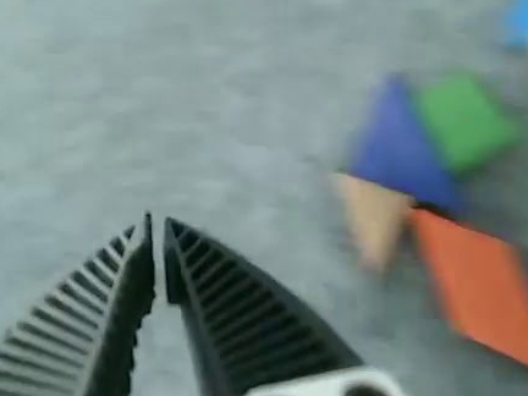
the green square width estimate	0.028 metres
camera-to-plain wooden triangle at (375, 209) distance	0.225 metres
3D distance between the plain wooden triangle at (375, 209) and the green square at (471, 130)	0.049 metres
